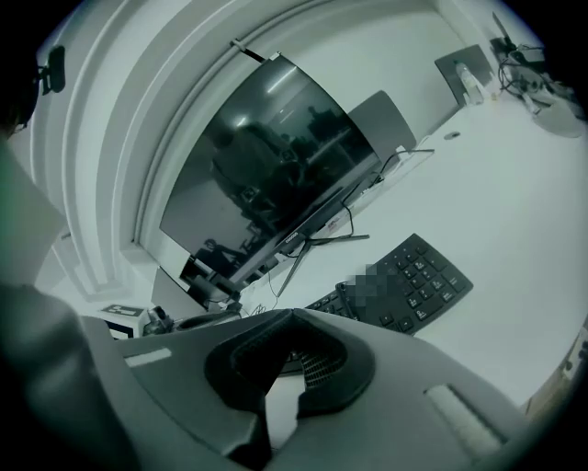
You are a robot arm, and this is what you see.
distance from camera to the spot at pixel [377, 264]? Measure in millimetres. Approximately 222 mm.
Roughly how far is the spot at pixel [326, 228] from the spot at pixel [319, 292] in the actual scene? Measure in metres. Approximately 0.262 m.
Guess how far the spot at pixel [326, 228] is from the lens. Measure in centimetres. Approximately 51.5 cm.
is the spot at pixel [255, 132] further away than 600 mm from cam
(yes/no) No.
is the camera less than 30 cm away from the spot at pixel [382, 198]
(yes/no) No.
